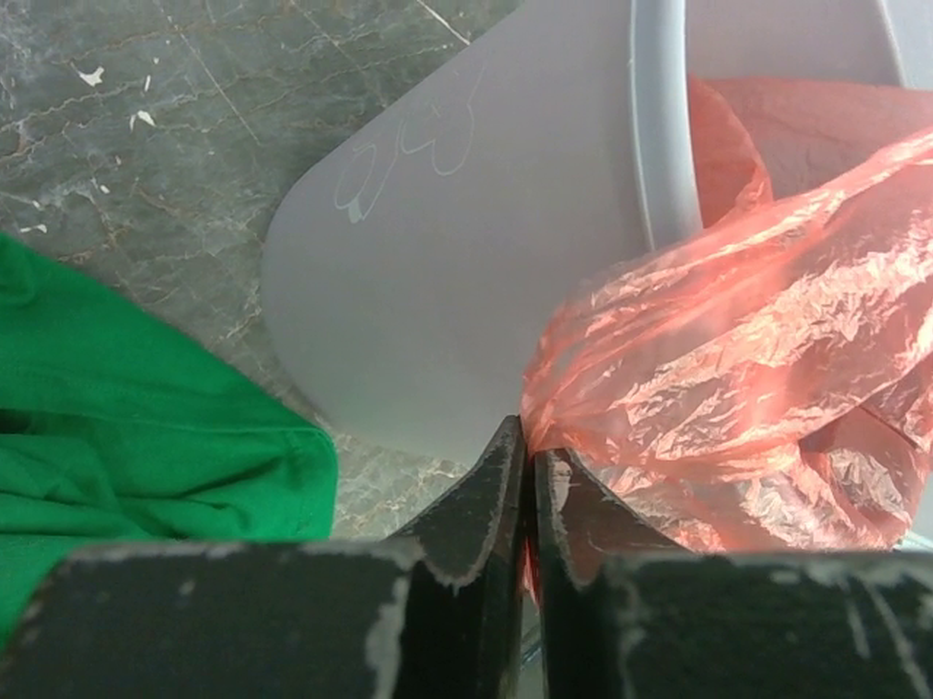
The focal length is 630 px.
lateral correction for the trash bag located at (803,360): Right
